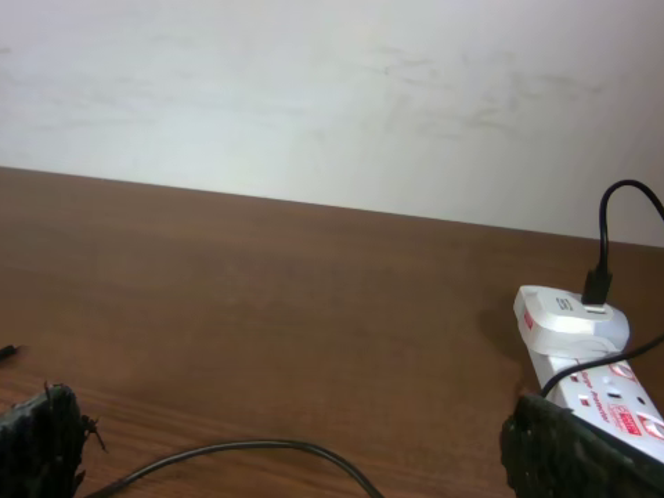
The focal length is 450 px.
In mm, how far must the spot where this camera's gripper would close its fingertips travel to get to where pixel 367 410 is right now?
245

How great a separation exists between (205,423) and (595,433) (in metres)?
0.269

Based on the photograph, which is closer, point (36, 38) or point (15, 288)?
point (15, 288)

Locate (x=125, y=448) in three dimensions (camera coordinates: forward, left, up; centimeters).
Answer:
(27.2, 13.0, -12.6)

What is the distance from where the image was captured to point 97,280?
0.430 metres

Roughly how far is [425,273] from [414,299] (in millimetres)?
56

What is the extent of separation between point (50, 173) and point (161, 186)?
0.599 ft

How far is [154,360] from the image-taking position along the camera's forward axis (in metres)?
0.343

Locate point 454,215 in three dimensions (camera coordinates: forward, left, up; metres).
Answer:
(0.631, -0.167, 0.047)

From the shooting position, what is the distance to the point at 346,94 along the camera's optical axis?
0.573 metres

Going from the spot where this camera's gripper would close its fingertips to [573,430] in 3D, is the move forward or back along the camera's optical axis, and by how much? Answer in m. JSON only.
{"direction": "back", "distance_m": 0.017}

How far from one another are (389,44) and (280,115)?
6.35 inches

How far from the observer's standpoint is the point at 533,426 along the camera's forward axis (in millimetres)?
89

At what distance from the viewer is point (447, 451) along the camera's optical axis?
0.301 m

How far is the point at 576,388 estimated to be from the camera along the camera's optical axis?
32.8 centimetres

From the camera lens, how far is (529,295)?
1.373ft

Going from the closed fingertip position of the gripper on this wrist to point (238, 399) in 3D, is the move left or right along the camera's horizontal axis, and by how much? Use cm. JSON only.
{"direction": "left", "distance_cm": 6.0}

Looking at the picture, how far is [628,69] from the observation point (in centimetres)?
53.0

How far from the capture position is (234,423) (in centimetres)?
29.9

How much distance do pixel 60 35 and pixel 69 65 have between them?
0.127 feet

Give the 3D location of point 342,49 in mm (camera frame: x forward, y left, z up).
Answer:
(550, -12, 245)

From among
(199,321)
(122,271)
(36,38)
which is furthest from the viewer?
(36,38)

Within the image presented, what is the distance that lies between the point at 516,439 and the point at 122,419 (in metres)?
0.275

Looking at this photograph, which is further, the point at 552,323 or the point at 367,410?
the point at 552,323

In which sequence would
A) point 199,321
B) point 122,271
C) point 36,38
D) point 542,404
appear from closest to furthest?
point 542,404, point 199,321, point 122,271, point 36,38

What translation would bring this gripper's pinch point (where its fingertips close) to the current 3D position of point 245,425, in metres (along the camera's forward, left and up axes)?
(0.204, 0.051, -0.084)

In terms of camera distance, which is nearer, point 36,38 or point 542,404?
point 542,404
